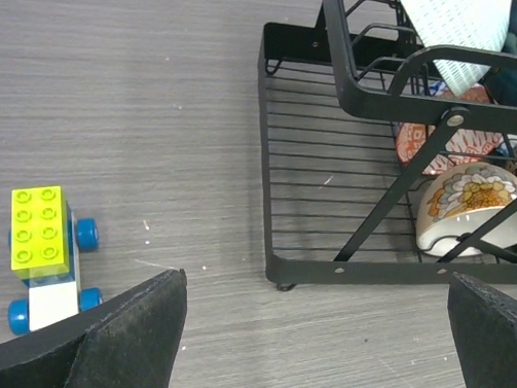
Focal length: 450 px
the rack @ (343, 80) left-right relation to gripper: Right
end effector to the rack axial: 0.10 m
